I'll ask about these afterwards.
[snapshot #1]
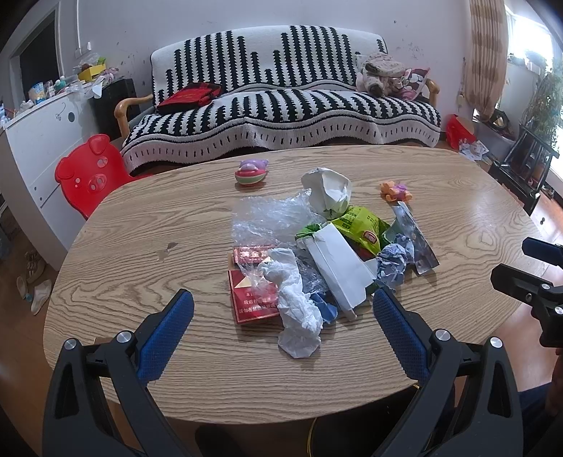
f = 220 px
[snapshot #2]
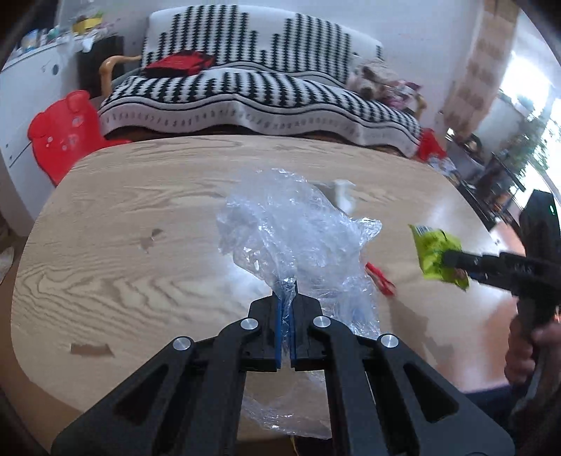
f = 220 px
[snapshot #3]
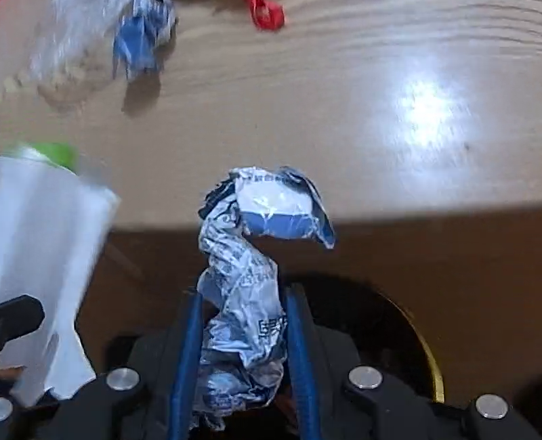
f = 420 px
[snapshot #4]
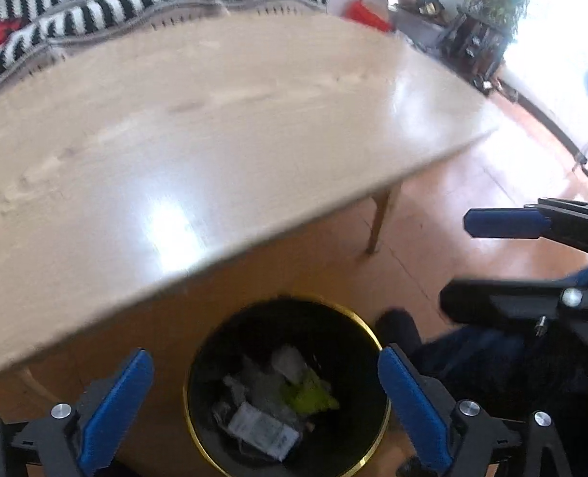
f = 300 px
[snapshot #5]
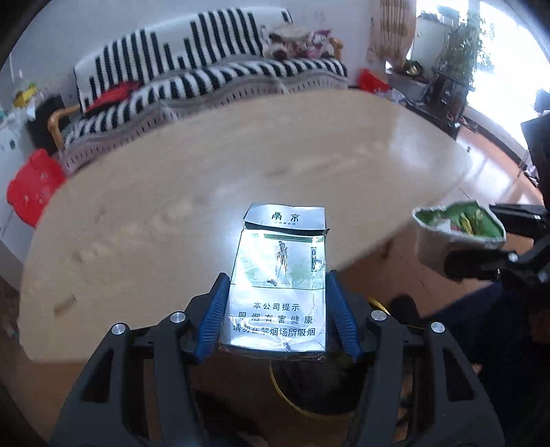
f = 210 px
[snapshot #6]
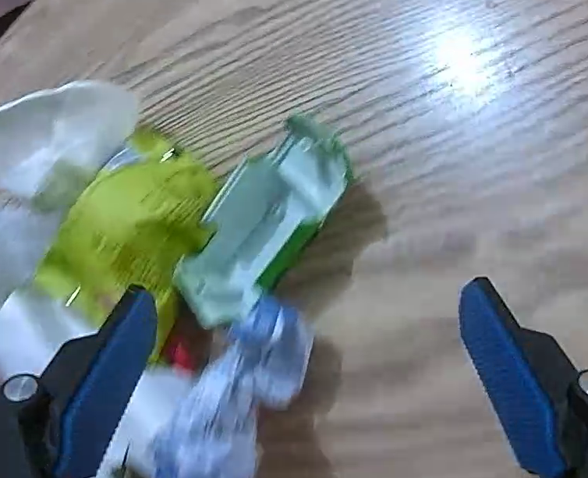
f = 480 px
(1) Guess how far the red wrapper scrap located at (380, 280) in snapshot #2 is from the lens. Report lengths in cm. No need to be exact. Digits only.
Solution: 28
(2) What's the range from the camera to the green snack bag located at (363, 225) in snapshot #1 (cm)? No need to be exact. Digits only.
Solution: 27
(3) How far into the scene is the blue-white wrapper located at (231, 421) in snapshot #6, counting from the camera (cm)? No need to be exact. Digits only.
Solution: 15
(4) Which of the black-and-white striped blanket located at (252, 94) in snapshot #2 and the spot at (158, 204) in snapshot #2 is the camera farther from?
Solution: black-and-white striped blanket located at (252, 94) in snapshot #2
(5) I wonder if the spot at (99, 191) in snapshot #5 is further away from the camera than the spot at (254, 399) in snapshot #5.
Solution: nope
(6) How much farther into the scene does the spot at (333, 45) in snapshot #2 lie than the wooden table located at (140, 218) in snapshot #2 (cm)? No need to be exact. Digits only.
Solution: 72
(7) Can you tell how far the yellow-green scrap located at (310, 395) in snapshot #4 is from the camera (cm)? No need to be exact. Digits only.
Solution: 43
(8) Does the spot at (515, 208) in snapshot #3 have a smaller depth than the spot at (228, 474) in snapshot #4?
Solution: yep
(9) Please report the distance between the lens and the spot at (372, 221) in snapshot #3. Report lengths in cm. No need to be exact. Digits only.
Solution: 18
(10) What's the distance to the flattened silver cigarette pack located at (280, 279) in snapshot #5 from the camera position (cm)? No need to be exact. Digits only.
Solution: 12
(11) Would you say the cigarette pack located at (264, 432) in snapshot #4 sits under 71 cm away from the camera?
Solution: yep
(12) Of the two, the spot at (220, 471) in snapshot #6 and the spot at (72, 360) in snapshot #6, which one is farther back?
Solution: spot at (220, 471) in snapshot #6
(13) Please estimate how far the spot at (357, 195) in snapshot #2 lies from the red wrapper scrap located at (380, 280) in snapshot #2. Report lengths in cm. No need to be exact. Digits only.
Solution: 18
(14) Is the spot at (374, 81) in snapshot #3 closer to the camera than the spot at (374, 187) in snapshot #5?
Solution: yep
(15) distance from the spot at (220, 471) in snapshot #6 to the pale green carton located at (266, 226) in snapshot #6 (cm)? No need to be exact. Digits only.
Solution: 8
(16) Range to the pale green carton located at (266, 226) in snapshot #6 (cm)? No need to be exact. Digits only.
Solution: 16
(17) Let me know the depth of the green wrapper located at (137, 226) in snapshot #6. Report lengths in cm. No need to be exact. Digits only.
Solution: 17
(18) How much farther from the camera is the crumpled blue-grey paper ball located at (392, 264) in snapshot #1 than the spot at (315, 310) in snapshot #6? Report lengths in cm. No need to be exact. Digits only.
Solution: 5
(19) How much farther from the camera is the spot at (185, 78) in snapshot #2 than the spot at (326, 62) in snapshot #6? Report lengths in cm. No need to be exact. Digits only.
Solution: 49
